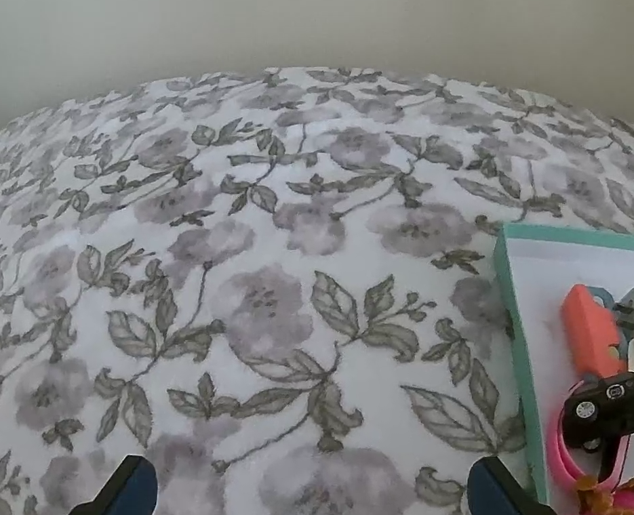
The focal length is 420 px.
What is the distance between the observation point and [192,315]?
27.0cm

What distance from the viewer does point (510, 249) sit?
27.3 cm

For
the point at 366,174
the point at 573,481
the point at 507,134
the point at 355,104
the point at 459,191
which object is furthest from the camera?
the point at 355,104

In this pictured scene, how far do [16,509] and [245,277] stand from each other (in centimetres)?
23.0

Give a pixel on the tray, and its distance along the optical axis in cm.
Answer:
[543, 333], 23.3 cm

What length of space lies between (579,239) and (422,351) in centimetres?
14.8

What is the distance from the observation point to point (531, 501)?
0.075 meters

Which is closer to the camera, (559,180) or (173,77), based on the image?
(559,180)

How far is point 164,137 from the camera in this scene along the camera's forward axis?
44.4 centimetres

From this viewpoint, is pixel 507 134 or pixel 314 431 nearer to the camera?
pixel 314 431

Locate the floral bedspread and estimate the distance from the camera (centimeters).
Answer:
(244,302), 27.3 centimeters

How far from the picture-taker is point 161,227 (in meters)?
0.332

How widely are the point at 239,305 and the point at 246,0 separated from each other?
460 millimetres

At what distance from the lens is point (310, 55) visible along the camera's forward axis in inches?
21.06

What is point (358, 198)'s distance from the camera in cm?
33.0

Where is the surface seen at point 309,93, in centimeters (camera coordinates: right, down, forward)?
(-0.8, -19.6, 46.8)

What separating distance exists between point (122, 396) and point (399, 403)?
0.172m

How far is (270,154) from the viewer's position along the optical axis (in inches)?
15.20

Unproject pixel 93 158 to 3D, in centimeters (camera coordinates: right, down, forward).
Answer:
(-26.4, -13.2, 44.6)
